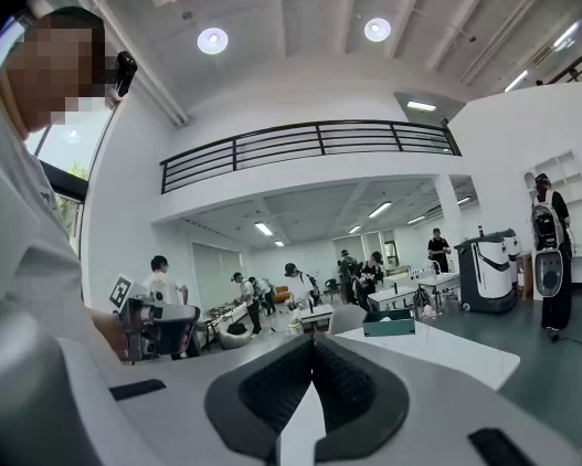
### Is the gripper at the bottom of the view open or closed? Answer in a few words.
Closed, or very nearly

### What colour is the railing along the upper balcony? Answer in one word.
Black

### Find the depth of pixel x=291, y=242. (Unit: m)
5.68 metres

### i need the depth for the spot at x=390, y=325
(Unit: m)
0.60 metres

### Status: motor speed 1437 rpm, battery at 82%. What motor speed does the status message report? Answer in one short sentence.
The motor speed is 1437 rpm.

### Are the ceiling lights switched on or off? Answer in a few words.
They are switched on

